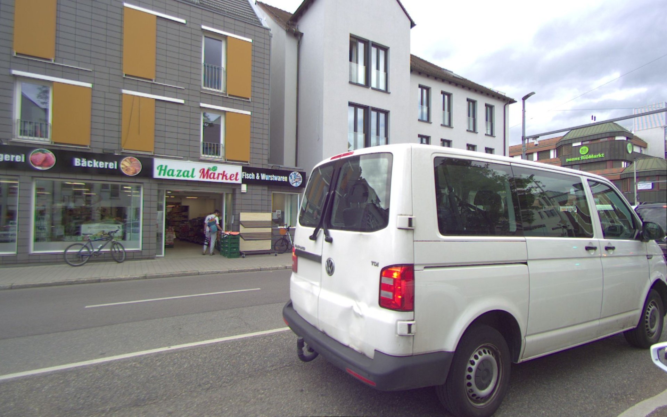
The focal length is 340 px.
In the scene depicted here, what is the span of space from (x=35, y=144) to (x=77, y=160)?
1.08 metres

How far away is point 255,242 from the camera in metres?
13.5

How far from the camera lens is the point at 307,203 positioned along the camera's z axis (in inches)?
138

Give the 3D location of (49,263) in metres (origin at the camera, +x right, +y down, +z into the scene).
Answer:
(-7.99, 1.42, 9.55)

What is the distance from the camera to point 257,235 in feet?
42.3

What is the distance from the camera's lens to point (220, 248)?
13.1 m

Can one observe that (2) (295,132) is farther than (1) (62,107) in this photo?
Yes

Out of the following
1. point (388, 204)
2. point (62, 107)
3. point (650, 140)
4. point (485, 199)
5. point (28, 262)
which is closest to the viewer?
point (388, 204)

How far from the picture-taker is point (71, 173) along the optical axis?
34.9 ft

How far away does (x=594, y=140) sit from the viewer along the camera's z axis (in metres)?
53.6

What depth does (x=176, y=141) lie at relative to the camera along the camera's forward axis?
40.0 feet

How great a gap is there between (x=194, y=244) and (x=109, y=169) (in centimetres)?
497

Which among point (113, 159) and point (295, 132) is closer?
point (113, 159)

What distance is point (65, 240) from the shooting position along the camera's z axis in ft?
35.2

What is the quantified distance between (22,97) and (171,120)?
19.2 ft

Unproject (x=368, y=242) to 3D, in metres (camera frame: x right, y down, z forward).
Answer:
(0.22, 0.20, 2.27)

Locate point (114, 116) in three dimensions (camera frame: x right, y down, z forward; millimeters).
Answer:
(-7284, -2995, 11242)

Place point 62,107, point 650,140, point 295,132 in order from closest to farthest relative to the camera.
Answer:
point 62,107 → point 295,132 → point 650,140

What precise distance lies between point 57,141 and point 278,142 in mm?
9109

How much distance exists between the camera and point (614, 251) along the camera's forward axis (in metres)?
3.53

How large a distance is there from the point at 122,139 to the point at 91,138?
0.86 metres

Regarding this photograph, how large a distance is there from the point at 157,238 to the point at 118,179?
7.57ft

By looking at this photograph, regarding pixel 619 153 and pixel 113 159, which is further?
pixel 619 153
